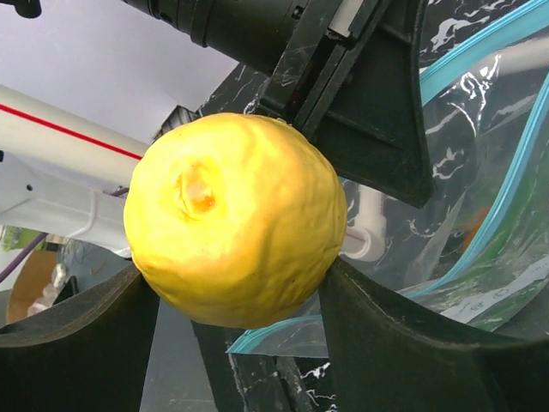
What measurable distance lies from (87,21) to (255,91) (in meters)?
0.285

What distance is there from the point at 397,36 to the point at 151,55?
587 millimetres

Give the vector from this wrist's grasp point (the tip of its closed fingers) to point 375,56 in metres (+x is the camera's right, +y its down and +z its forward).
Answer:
(0.055, -0.083, 0.010)

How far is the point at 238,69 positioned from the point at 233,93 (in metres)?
0.047

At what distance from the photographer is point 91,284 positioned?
2.717 feet

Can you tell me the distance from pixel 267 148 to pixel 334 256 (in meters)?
0.045

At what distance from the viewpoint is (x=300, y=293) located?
0.396ft

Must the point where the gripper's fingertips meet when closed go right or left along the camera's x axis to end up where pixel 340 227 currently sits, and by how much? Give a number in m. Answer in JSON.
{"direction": "right", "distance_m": 0.036}

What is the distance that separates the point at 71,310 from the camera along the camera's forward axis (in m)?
0.083

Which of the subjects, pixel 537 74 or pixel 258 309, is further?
pixel 537 74

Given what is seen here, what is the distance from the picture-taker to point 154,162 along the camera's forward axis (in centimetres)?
10.7

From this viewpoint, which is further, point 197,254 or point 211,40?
point 211,40

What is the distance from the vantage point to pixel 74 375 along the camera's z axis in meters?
0.067

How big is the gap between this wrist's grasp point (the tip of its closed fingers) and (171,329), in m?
0.524

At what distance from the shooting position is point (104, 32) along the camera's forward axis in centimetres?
57.9

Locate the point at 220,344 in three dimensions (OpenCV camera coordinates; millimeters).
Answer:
(-80, 202, 536)

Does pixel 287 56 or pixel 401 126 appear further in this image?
pixel 401 126

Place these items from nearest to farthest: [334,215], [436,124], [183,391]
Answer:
[334,215] → [436,124] → [183,391]

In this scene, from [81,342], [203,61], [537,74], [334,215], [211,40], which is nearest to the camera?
[81,342]

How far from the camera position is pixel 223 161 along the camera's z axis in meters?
0.102

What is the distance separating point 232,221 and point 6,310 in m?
1.648

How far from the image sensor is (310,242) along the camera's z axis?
0.370ft

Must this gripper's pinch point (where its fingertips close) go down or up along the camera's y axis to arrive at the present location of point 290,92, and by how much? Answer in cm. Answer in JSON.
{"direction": "up", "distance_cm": 6.4}

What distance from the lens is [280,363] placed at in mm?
466

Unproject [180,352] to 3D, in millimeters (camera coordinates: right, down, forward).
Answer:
(-152, 236, 585)

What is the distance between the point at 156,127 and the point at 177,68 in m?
0.146

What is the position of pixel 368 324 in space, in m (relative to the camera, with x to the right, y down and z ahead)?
(0.022, 0.028, 0.090)
